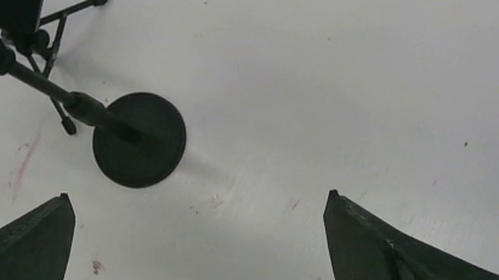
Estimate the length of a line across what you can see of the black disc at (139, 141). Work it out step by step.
Real size ~ 10.8 cm
Edges: (116, 182), (164, 99)
Apparent size = sqrt((164 - 116)**2 + (182 - 99)**2) = 96 px
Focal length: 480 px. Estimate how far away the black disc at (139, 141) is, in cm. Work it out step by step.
Depth = focal length * real size / apparent size = 480 * 10.8 / 96 = 54.0 cm
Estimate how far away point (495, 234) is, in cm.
44.2
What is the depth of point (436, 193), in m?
0.463
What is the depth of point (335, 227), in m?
0.140
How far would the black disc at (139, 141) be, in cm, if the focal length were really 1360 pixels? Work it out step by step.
Depth = focal length * real size / apparent size = 1360 * 10.8 / 96 = 153.0 cm
